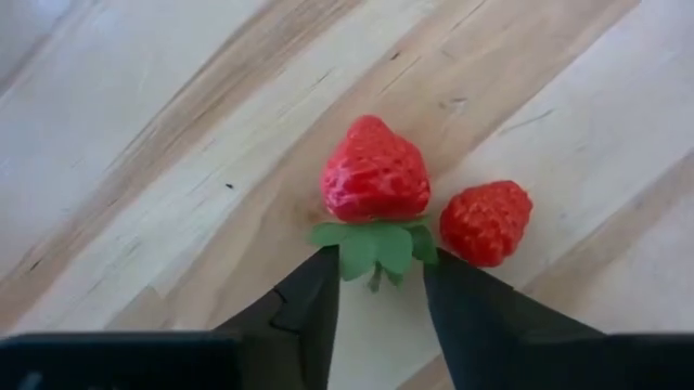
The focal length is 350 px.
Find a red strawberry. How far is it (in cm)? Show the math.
Location: (485, 216)
Edge pixels: (456, 196), (519, 242)
Size in the image = sqrt((519 - 456)**2 + (242 - 196)**2) = 78 px
Physical size ~ 2.2 cm
Distance from the camera = focal length * physical size / size in the image = 350 * 2.2 / 78 = 9.9 cm
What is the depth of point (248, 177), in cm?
12.5
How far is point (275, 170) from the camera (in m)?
0.123
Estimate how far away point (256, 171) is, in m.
0.124
